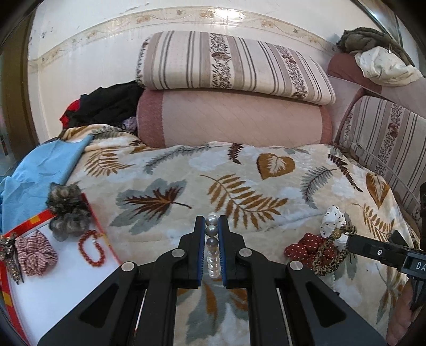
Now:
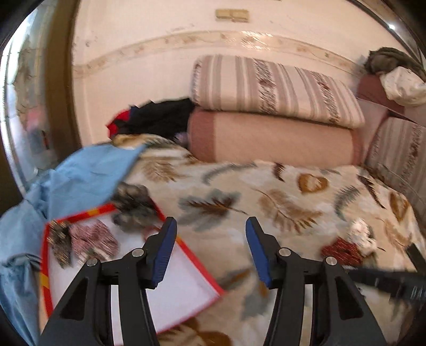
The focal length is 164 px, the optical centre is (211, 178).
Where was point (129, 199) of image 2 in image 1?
[62, 202]
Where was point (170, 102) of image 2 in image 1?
[117, 85]
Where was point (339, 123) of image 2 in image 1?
[306, 99]
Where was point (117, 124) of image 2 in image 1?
[69, 116]
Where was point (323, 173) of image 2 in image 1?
[288, 153]
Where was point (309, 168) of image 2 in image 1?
[272, 148]
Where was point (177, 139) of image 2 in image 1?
[125, 125]
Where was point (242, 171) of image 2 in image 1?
[192, 155]
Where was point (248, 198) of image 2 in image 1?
[196, 187]
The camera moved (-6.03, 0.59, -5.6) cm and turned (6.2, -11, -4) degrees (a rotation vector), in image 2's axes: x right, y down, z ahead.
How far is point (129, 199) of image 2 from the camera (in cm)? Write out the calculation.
In image 1: (62, 202)
Lens distortion: too large to triangulate
Estimated depth ≈ 28.7 cm
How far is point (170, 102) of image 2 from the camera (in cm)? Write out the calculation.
In image 1: (117, 85)
Lens distortion: too large to triangulate
Estimated depth ≈ 71.4 cm
